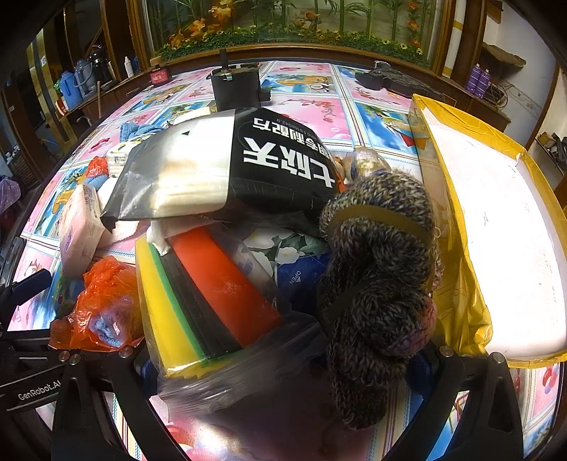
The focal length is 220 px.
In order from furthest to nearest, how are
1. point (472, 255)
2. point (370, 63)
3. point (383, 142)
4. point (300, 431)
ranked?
1. point (370, 63)
2. point (383, 142)
3. point (472, 255)
4. point (300, 431)

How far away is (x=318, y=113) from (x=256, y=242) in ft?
0.585

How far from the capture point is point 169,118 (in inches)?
8.77

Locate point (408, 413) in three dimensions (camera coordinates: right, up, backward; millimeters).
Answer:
(58, -81, -68)

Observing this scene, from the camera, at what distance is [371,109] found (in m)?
0.226

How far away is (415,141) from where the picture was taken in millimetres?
182

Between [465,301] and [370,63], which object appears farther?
[370,63]

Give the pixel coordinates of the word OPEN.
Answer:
(295, 278)

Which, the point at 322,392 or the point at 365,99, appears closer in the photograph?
the point at 322,392

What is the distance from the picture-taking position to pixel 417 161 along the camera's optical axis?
16.8cm

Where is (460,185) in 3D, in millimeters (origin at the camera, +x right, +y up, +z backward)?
(156, 52, -146)

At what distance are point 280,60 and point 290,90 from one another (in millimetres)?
281

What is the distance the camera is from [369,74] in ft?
0.888

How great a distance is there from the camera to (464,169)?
0.520 feet

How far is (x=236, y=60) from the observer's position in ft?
1.379

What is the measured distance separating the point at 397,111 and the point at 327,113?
115 mm

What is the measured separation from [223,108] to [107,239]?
0.168m

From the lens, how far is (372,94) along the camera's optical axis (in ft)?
0.873
